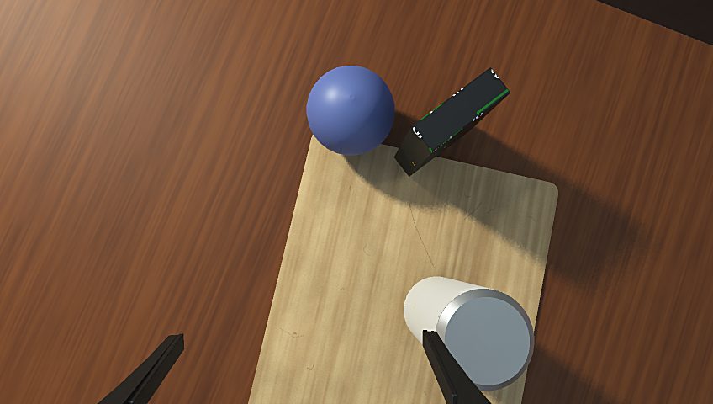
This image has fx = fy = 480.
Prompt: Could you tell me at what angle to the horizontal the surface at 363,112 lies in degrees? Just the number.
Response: 23

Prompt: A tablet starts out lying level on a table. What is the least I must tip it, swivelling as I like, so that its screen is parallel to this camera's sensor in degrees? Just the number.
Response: 6

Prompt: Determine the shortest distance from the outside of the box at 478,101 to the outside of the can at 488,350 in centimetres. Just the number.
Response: 8.2

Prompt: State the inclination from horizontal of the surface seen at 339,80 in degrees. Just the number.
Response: 30

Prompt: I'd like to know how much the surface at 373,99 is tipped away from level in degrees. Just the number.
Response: 28

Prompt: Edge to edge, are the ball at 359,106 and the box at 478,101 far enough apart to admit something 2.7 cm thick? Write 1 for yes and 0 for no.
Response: 0

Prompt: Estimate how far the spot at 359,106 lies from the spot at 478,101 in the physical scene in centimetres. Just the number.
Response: 8.1

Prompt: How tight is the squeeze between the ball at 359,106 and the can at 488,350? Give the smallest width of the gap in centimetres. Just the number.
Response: 10.7

